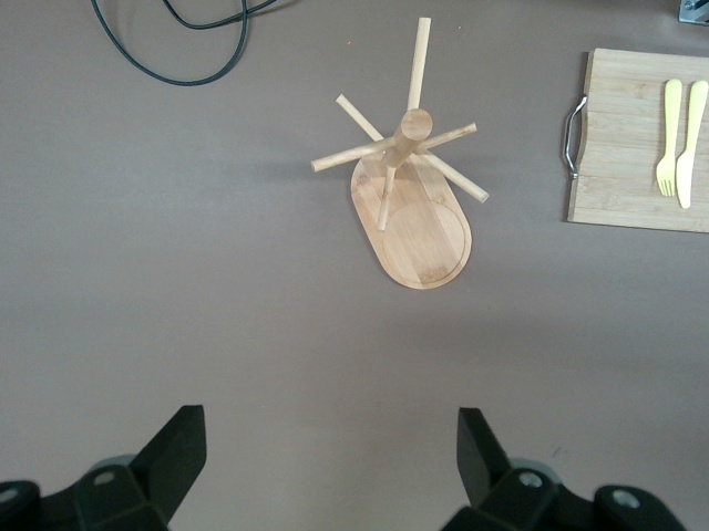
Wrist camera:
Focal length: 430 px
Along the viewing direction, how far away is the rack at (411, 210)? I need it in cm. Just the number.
61.3
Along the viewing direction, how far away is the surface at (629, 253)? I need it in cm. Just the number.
63.7
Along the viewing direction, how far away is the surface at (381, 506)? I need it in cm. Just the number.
67.5
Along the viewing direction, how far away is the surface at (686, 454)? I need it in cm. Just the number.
67.5
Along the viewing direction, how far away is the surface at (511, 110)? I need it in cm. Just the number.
61.0
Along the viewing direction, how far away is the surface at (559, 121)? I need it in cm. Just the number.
61.3
